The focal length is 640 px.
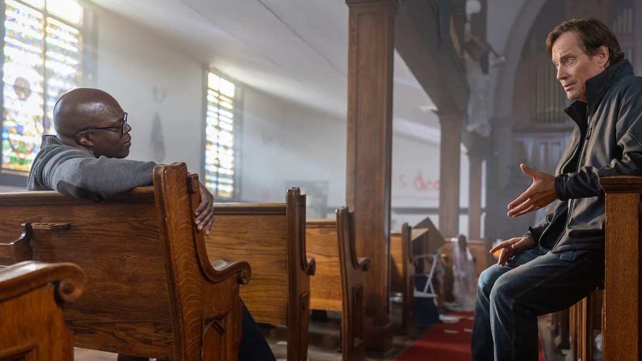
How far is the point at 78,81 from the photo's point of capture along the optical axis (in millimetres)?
7966

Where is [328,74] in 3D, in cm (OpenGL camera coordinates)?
(12, 161, -972)

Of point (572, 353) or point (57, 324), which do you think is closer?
point (57, 324)

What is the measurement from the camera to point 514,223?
10.6 meters

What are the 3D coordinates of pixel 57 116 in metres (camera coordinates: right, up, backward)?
(-0.80, 0.19, -1.97)

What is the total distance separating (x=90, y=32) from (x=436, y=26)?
15.3ft

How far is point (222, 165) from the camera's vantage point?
1257 cm

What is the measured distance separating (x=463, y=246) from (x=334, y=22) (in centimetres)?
273

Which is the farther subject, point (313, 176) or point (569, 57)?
point (313, 176)

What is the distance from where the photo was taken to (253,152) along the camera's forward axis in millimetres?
13967

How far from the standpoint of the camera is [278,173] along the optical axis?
14766mm

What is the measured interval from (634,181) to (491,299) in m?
0.53

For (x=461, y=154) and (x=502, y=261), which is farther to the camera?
(x=461, y=154)

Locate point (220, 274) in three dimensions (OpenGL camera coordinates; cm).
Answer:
(-26, -25, -169)

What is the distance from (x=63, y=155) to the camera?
5.95ft

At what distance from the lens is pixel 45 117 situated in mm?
7346

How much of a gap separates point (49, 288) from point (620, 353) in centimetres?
125

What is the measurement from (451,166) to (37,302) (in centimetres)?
791

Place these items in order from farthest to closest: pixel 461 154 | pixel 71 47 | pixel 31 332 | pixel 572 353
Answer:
pixel 461 154 → pixel 71 47 → pixel 572 353 → pixel 31 332

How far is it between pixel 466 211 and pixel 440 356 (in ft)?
32.8

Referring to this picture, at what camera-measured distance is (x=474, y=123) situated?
937 centimetres

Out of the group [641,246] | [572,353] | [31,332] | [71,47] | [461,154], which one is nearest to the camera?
[31,332]

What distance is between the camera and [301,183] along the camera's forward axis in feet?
47.9
